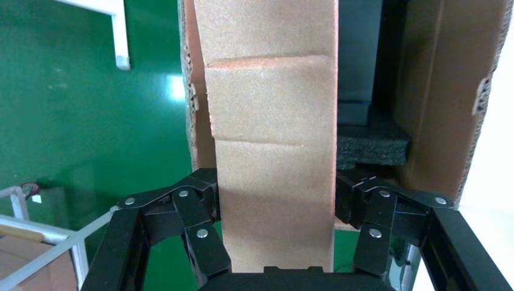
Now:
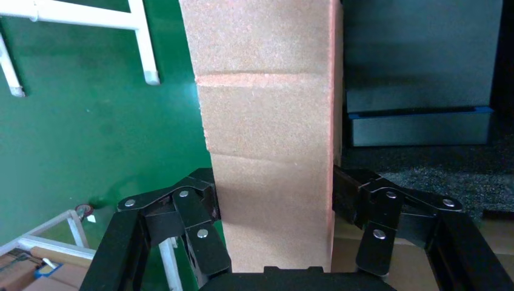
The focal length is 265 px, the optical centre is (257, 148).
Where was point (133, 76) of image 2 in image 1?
[103, 60]
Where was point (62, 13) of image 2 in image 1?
out of view
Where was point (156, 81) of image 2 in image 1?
[126, 66]
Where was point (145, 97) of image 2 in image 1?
[113, 82]
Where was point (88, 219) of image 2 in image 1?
[33, 198]
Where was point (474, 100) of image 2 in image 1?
[363, 97]
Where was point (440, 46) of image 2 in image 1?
[343, 57]
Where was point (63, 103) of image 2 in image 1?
[21, 77]
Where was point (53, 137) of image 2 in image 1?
[3, 111]
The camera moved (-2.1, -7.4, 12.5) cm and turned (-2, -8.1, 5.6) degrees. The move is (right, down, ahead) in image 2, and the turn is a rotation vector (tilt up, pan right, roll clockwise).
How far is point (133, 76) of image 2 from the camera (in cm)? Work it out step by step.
In image 1: (103, 60)
Lens distortion: small
Without the rotation = (103, 60) rotated by (2, 8.1, -5.6) degrees = (141, 69)
Shift in x = 141 - 133 = 8 px, too small to triangulate
Estimated depth ~ 128.6 cm
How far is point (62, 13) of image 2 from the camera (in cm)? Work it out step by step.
In image 1: out of view, so can't triangulate
Estimated depth ~ 80.9 cm
